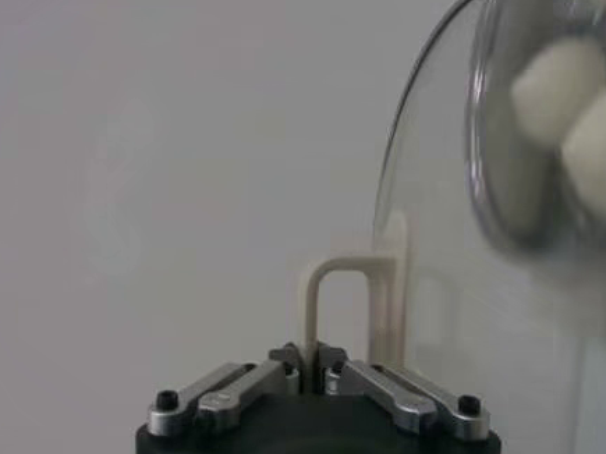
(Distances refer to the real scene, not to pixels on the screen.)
How far is it from point column 369, row 10 over to point column 22, row 449? Round it. Tell me briefly.

They're about 72 cm apart.

What distance separates point column 191, row 114 from the camera? Round it. Tell me briefly.

Roughly 57 cm.

How far is point column 71, row 447 from where the picture was taken? Round it. Tell me briefly.

Roughly 58 cm from the viewpoint.

Check: point column 66, row 451 nearer than 30 cm to camera?

nope

